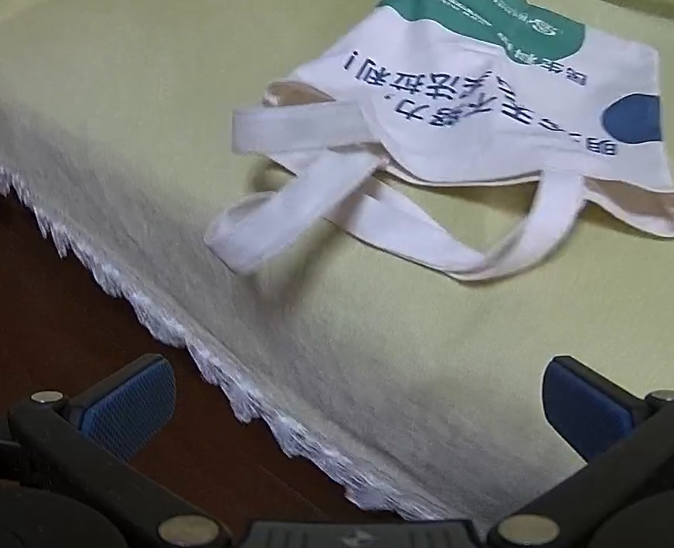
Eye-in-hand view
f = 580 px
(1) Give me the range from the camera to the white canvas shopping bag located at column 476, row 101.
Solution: About 42.1 cm from the camera.
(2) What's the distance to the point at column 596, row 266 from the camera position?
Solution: It's roughly 32.7 cm from the lens.
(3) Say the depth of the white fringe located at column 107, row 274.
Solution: Roughly 60.8 cm.
